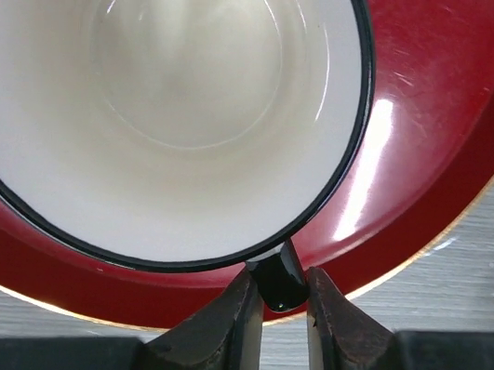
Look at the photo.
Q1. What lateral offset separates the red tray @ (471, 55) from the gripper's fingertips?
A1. Right 3.5 in

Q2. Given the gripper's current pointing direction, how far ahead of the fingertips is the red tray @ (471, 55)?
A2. 3.9 in

